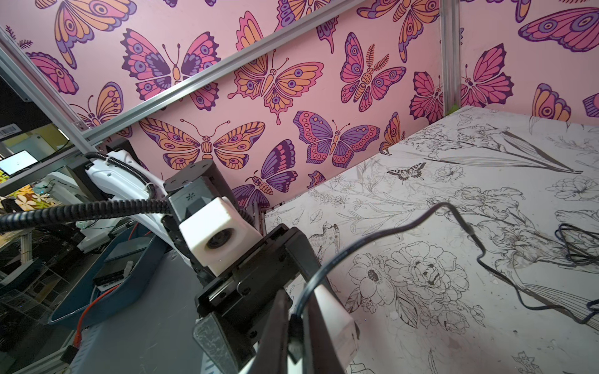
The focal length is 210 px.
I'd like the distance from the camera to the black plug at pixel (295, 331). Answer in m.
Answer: 0.078 m
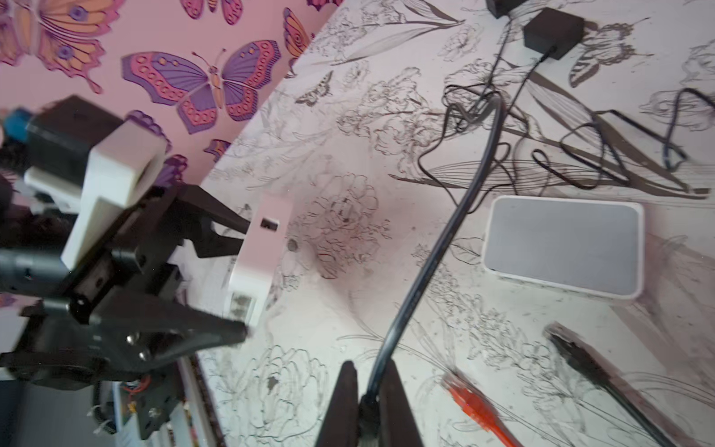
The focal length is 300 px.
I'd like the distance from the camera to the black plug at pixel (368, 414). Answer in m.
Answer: 0.080 m
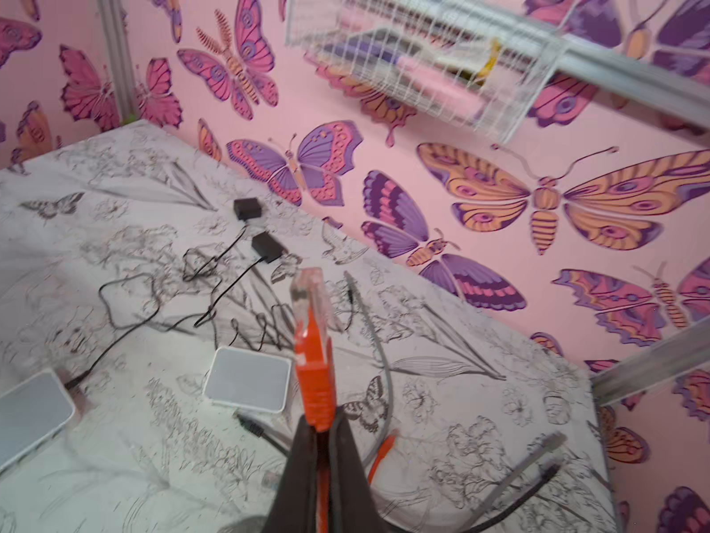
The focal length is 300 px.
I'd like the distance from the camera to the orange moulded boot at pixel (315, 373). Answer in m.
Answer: 0.079 m
